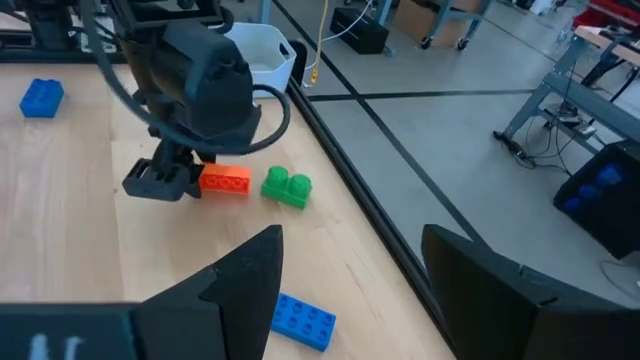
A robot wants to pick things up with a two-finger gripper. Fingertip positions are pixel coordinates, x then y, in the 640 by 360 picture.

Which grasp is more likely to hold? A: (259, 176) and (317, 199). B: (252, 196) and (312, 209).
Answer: A

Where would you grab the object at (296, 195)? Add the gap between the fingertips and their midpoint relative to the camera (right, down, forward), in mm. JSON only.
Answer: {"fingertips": [[256, 185], [313, 199]], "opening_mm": 80, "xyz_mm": [-49, 16, 436]}

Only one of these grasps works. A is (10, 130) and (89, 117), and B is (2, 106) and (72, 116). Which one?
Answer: B

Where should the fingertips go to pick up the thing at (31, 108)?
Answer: [[4, 107], [80, 97]]

